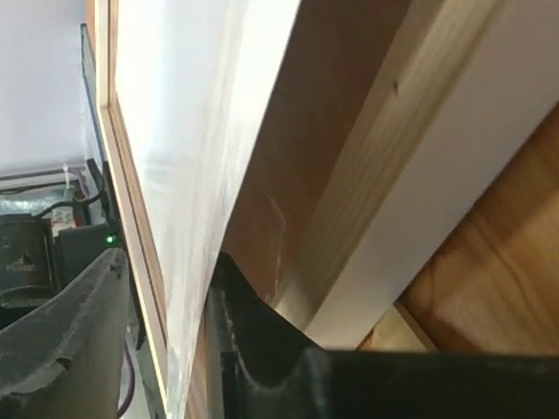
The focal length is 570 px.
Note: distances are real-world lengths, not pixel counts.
Euclidean pixel (x=550, y=128)–pixel (x=0, y=19): 705 mm.
Euclidean pixel (x=323, y=39)–pixel (x=359, y=299): 69 mm.
Euclidean pixel (x=431, y=316)–pixel (x=94, y=164): 619 mm.
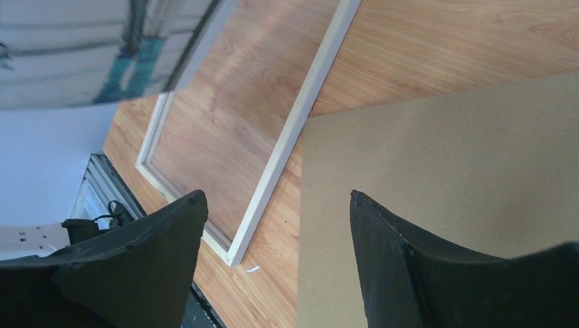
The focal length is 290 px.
Euclidean pixel (x=51, y=241)–pixel (x=175, y=226): 517 mm.
Euclidean pixel (x=235, y=50)–pixel (x=490, y=20): 364 mm.
Euclidean pixel (x=501, y=17)–pixel (x=54, y=161): 930 mm.
